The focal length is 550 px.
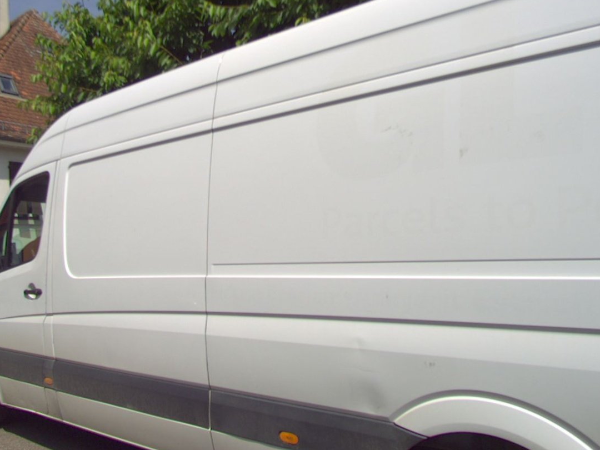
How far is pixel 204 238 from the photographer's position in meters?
2.91

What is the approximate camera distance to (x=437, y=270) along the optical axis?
219 cm

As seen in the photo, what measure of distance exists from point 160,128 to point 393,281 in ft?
5.55

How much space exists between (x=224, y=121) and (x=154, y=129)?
21.6 inches

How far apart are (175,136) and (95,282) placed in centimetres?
104

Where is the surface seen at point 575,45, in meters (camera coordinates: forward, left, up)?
(2.01, -0.92, 0.59)

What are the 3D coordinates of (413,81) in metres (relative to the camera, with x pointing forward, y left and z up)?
(2.34, -0.45, 0.57)

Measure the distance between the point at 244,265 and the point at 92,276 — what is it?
48.8 inches

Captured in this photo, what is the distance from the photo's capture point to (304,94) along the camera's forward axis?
263 cm

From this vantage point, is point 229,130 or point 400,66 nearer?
point 400,66

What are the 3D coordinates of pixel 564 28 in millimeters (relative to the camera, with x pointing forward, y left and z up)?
(2041, -899, 657)

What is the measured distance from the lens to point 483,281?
2080 millimetres

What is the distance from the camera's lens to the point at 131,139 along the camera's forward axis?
10.9 feet

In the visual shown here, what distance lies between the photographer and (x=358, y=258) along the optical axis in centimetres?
240

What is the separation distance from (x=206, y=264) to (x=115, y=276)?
75cm

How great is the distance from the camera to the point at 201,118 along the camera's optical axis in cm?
302

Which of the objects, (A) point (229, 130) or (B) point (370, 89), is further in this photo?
(A) point (229, 130)

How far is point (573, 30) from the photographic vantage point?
2.02m

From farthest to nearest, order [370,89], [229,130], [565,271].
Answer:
[229,130] > [370,89] > [565,271]

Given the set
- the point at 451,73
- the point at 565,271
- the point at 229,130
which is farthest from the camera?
the point at 229,130

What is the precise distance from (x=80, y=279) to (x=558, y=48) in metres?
2.88

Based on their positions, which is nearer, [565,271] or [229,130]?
[565,271]

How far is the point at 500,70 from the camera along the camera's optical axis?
215cm
